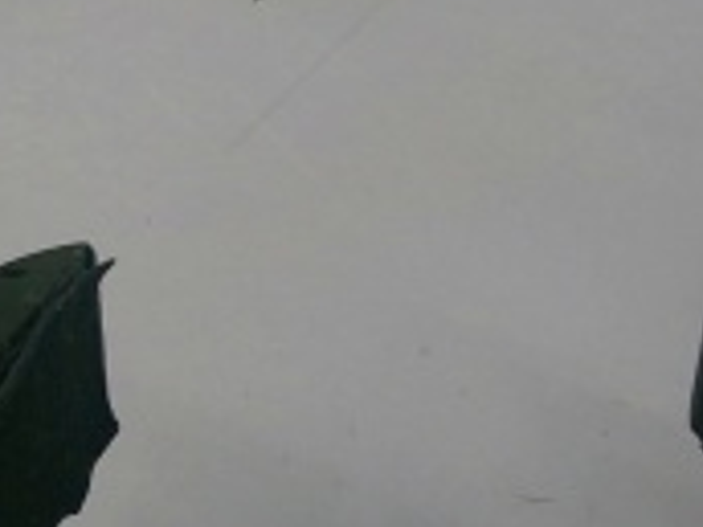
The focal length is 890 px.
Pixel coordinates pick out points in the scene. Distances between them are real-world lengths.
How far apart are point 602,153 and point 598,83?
0.099ft

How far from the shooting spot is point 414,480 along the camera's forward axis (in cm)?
15.1

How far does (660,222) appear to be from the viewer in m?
0.19

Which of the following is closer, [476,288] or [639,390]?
[639,390]

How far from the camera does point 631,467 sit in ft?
0.49

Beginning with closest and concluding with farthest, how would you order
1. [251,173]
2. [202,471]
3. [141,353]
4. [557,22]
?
[202,471]
[141,353]
[251,173]
[557,22]

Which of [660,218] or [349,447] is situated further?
[660,218]

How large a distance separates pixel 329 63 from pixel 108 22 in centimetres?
8.5

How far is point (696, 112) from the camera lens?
217 millimetres

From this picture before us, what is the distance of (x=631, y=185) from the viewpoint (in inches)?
7.88

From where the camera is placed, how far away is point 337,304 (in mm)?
184

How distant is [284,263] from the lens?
7.65 inches

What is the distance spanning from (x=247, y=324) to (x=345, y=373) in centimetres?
2.5

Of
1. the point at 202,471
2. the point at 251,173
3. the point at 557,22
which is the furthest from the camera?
the point at 557,22

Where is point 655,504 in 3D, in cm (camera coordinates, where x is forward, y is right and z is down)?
(14.3, 4.9, 3.9)

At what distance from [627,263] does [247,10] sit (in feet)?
0.51

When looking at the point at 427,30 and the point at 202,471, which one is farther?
the point at 427,30

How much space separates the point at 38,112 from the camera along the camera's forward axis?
0.25 meters

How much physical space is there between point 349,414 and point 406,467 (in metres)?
0.02

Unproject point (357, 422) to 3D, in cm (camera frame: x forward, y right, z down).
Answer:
(16.1, 0.1, 2.9)

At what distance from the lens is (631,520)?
0.14 m

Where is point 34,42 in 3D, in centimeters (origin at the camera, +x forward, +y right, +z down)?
(28.5, -10.2, -7.1)

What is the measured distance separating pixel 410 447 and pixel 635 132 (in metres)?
0.10
